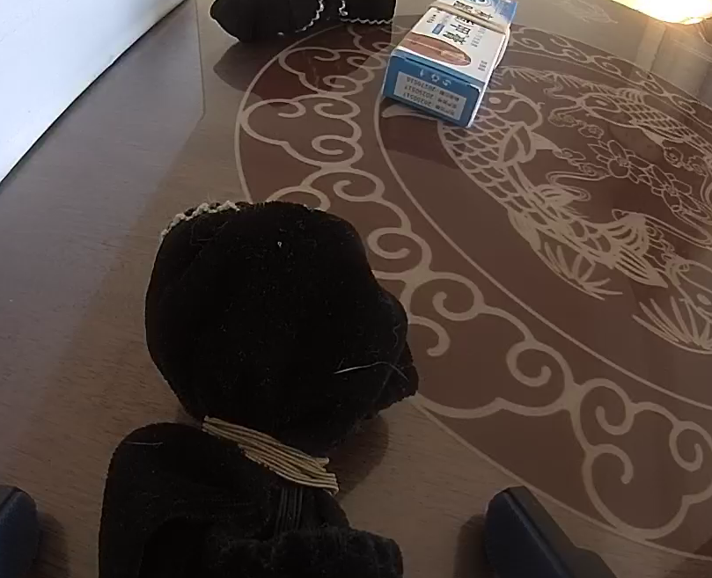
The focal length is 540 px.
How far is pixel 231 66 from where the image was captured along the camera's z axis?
0.782 feet

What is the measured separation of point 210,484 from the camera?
0.08m

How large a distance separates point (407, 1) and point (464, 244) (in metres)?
0.24

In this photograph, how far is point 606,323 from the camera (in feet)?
0.54

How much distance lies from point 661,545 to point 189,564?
0.12m

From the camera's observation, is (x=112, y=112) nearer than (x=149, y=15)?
Yes

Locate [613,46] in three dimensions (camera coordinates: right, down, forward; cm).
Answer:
(20.3, -18.5, 35.2)

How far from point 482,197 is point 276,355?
126mm

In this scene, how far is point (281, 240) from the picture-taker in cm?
9.8

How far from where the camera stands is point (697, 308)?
6.95 inches

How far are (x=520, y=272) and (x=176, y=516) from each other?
5.25 inches

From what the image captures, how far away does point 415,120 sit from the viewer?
0.22 m

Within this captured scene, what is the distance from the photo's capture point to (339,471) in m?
0.12

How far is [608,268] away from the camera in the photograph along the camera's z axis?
0.18 metres

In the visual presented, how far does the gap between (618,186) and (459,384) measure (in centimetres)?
13.8

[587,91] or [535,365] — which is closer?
[535,365]

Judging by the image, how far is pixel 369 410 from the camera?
0.10 m

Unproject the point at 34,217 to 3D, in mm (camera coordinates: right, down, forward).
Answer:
(-108, -27, 160)

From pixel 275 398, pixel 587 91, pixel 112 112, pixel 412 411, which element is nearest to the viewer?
pixel 275 398

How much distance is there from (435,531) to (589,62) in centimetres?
31.7

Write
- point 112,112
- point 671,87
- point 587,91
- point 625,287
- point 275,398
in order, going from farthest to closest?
point 671,87, point 587,91, point 112,112, point 625,287, point 275,398

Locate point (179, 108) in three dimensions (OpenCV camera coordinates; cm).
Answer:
(-7.1, -7.7, 21.0)

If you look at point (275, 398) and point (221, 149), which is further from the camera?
point (221, 149)
